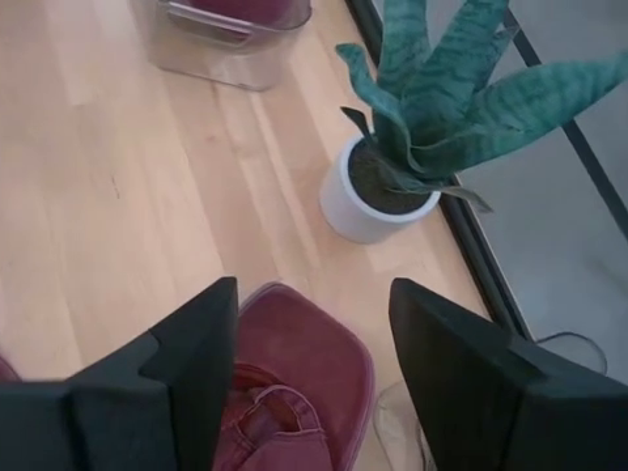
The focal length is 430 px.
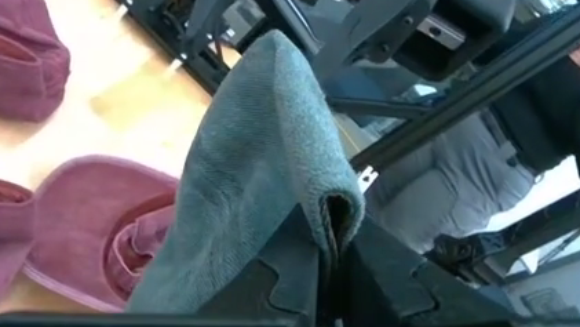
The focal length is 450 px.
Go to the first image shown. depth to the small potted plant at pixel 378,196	37.6 centimeters
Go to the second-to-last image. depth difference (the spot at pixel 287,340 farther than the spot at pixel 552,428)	32.5 centimeters
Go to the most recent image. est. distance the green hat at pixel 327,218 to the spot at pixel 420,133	59.0 centimeters
